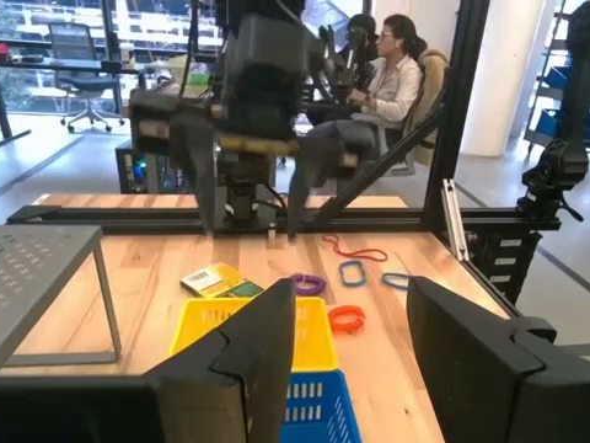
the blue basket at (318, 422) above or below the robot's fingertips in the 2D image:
below
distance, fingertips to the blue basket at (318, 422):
0.300 m
